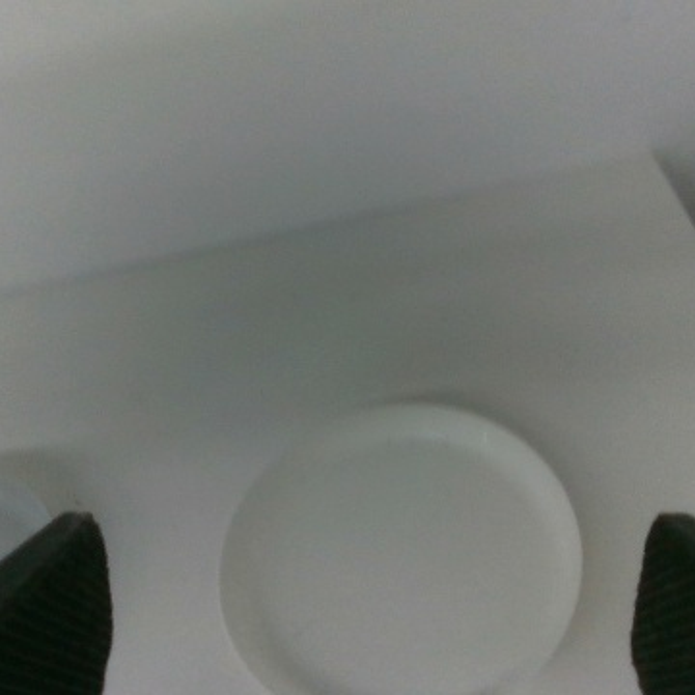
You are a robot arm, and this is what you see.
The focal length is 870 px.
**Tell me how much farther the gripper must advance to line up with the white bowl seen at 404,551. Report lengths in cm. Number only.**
29

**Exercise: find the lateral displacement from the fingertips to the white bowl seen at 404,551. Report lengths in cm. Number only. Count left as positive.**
-3

